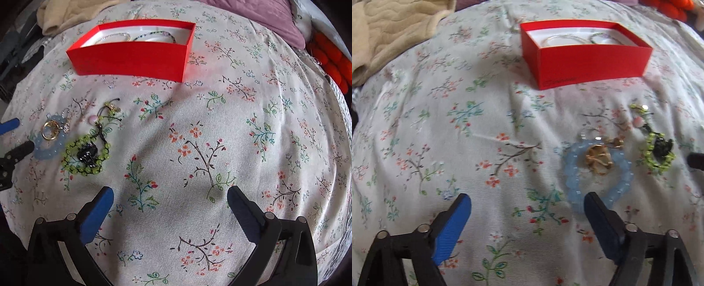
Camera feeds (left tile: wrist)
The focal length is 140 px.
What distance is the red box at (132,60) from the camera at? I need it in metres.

About 0.136 metres.

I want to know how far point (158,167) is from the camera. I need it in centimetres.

Point (158,167) sits about 11.9 centimetres away.

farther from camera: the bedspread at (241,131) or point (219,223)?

That's the bedspread at (241,131).

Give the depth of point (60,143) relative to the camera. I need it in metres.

0.126 metres.

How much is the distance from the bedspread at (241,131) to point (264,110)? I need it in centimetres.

About 5.7 centimetres apart.

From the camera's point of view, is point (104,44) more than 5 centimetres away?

Yes

